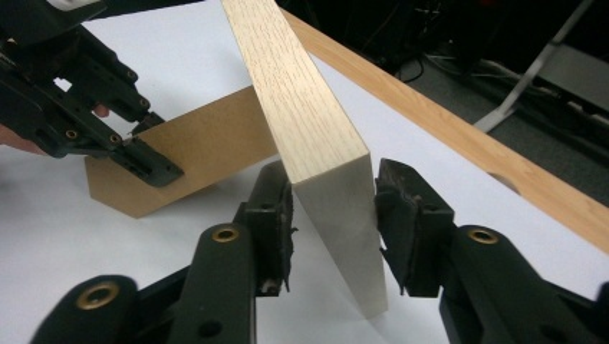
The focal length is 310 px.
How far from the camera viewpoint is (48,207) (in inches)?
10.01

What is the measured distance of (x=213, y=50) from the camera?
0.444m

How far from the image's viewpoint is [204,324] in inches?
1.83

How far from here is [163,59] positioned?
0.413 metres

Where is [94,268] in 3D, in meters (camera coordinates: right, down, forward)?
(-0.154, 0.071, 0.227)

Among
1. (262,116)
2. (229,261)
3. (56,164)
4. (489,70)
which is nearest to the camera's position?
(229,261)

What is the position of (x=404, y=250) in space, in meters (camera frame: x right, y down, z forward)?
(0.026, 0.020, 0.080)

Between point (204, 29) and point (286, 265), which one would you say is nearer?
point (286, 265)

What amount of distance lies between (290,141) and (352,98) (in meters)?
0.351

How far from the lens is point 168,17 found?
0.487 m

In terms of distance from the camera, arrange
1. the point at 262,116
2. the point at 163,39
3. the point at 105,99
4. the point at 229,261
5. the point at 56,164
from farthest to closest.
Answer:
the point at 163,39 → the point at 56,164 → the point at 105,99 → the point at 262,116 → the point at 229,261

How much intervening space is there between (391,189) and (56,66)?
198 millimetres

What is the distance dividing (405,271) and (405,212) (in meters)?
0.015

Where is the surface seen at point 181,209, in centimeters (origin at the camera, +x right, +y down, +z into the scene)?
(-10.5, 3.3, 26.8)

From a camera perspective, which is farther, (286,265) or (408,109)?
(408,109)

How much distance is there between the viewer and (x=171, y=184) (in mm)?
223

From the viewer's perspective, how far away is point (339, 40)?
1492 millimetres

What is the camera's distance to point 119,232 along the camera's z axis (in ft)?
0.812

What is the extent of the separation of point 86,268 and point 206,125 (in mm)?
143

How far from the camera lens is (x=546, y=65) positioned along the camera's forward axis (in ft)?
4.351

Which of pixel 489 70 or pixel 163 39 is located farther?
pixel 489 70

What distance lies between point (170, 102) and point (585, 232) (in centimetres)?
48.5

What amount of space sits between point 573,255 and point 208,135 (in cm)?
34.5
